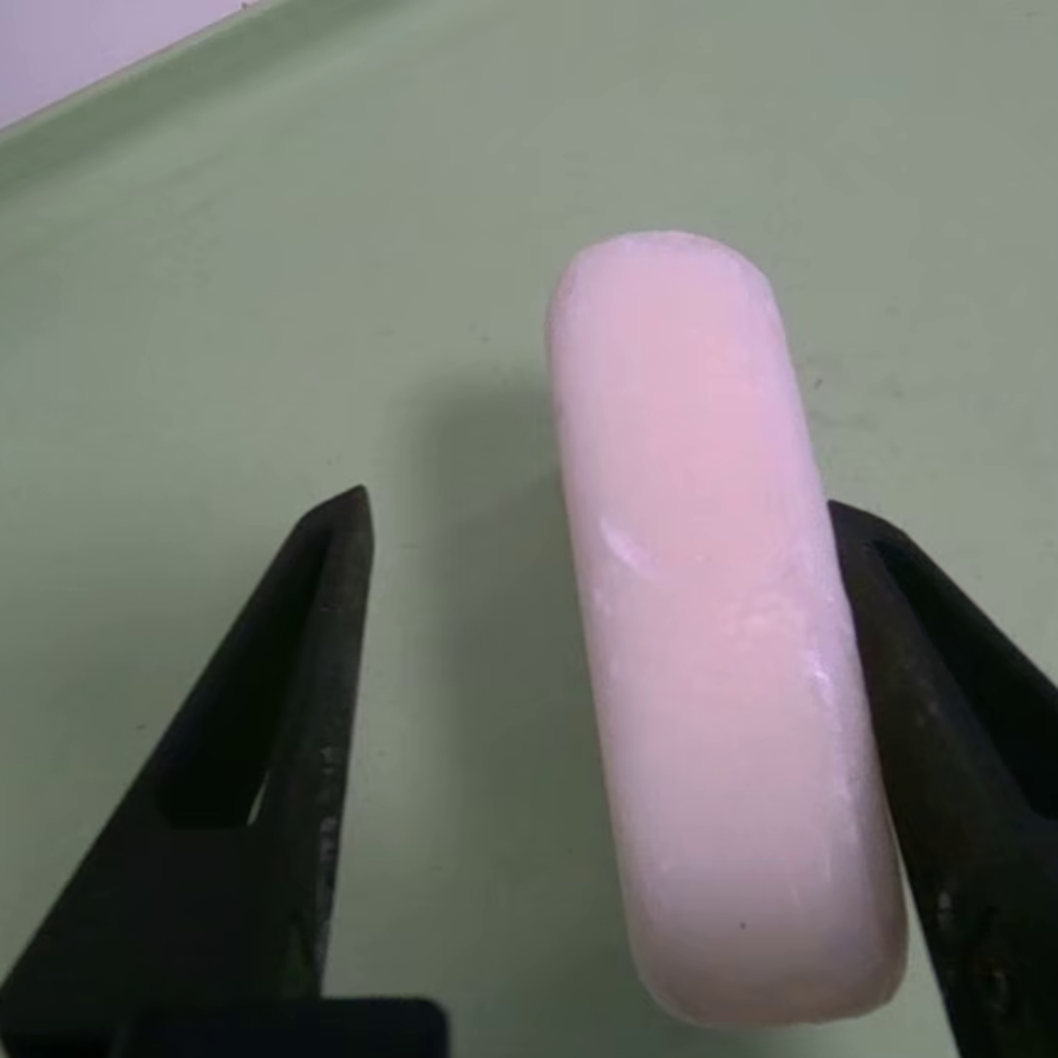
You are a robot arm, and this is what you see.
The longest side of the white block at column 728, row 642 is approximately 3.2 inches.
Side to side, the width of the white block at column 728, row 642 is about 1.0 inches.
